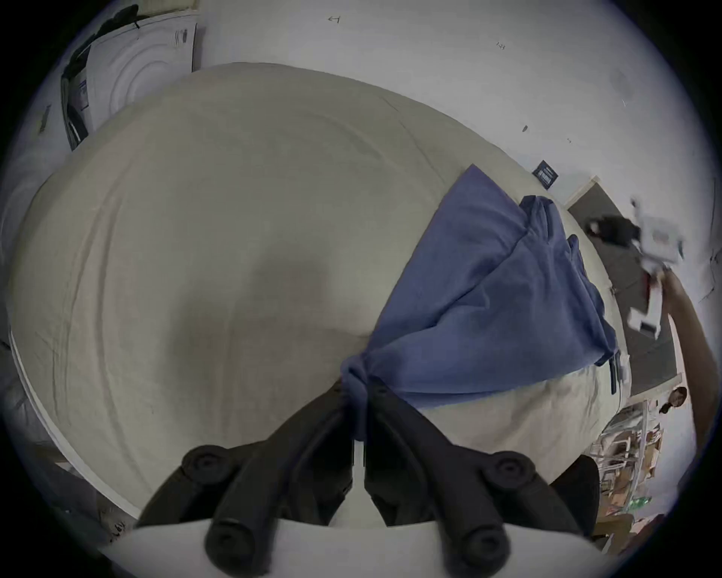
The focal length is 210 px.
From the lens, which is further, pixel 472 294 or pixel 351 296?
pixel 472 294

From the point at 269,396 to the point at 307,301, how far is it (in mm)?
63

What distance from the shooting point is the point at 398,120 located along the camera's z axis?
350mm

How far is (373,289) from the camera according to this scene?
15.2 cm

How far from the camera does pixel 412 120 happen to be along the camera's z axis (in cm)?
38.9

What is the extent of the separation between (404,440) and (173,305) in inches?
5.85

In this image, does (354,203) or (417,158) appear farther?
(417,158)

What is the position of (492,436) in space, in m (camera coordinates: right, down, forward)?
(0.109, 0.122, 0.128)

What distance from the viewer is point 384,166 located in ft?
0.76

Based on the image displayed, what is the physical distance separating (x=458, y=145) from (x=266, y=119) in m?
0.43

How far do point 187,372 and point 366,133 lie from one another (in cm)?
34.8

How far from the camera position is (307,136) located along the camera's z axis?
218mm

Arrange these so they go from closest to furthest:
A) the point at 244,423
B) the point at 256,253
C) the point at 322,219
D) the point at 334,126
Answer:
the point at 244,423 < the point at 256,253 < the point at 322,219 < the point at 334,126

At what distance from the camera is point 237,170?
0.533ft

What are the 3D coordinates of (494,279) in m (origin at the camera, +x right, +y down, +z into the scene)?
(0.138, -0.011, 0.193)

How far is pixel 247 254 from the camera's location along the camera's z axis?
5.25 inches

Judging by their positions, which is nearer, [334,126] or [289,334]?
[289,334]

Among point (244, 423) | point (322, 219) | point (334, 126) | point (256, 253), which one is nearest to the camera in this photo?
point (244, 423)

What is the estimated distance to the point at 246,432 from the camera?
0.297ft

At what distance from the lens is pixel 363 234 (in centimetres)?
17.0

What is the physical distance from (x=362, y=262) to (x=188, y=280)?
4.97 inches

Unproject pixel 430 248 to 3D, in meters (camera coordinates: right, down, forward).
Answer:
(0.064, -0.038, 0.187)

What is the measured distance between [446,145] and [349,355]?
1.519ft
